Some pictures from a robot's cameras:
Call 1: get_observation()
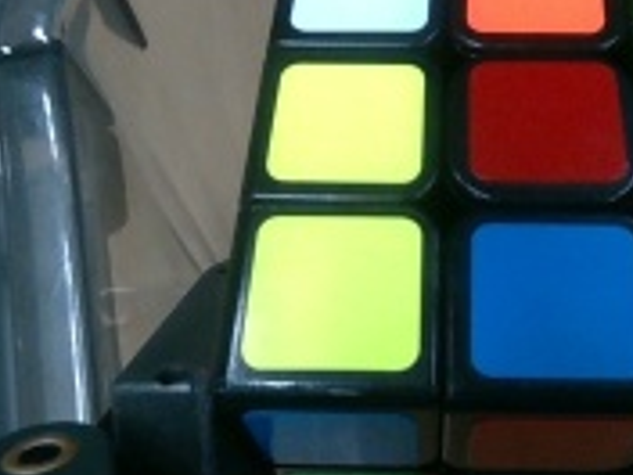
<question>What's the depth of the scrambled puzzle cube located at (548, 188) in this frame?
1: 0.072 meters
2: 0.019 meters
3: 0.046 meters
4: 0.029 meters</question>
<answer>1</answer>
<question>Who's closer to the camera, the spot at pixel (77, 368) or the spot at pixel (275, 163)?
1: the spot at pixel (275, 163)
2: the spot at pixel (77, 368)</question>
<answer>1</answer>
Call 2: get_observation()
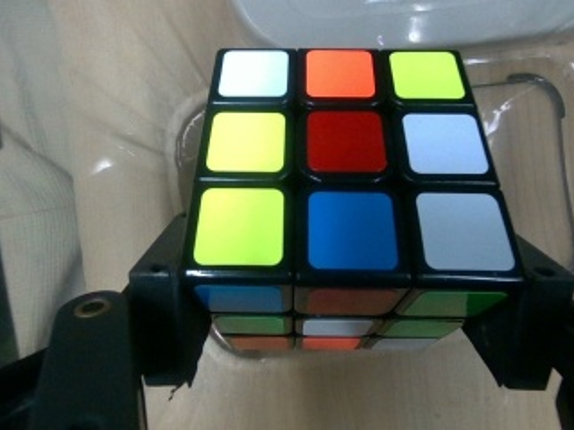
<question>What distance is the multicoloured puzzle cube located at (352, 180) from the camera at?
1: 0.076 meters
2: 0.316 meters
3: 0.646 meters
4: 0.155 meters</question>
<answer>1</answer>
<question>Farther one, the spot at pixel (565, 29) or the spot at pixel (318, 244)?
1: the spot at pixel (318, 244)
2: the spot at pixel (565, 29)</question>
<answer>2</answer>
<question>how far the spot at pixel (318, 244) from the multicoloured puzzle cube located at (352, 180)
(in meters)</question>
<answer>0.015 meters</answer>
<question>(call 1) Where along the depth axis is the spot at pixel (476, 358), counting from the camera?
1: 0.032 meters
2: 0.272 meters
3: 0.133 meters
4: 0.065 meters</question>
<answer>4</answer>
